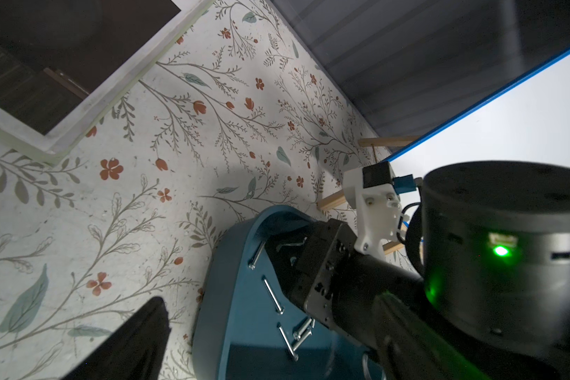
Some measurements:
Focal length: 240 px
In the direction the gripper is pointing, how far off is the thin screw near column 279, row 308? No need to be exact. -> 0.11 m
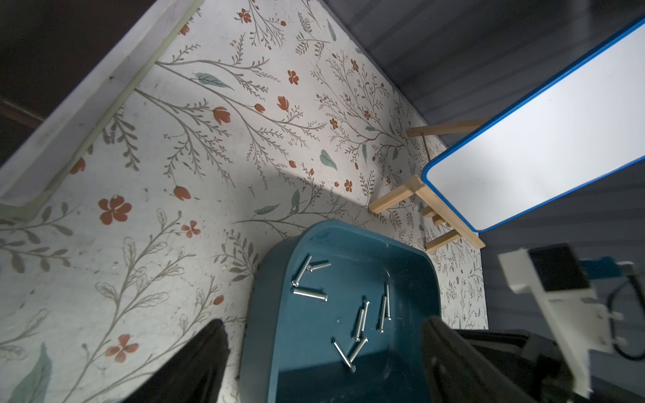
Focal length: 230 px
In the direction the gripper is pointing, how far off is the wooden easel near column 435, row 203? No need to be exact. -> 0.19 m
